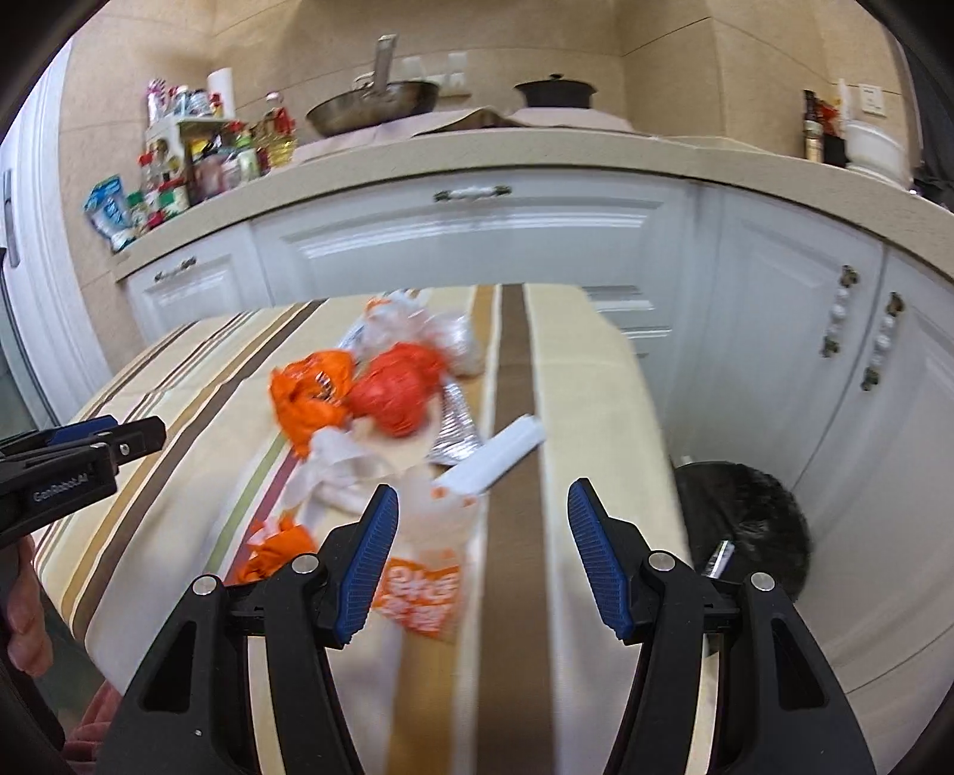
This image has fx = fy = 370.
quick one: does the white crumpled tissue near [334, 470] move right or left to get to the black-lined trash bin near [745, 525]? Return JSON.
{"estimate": "right"}
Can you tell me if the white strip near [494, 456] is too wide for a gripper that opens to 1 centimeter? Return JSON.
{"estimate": true}
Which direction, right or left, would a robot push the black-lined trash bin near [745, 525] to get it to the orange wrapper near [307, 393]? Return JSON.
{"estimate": "left"}
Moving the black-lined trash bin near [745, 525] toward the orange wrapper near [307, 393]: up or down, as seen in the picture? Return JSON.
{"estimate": "up"}
